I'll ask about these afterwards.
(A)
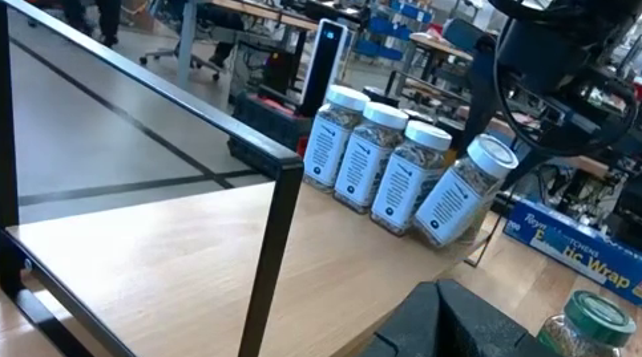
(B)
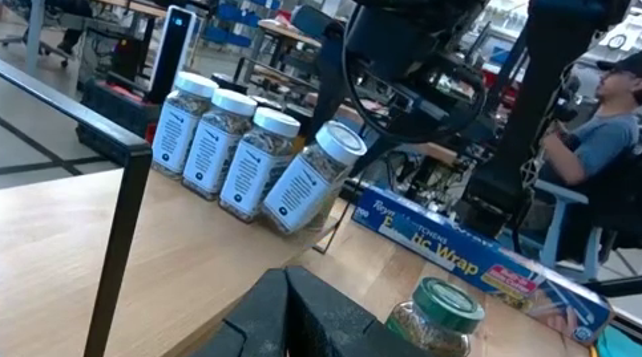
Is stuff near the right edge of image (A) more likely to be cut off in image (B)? no
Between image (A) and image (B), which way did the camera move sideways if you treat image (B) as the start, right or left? left
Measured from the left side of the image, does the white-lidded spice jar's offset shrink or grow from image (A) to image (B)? shrink
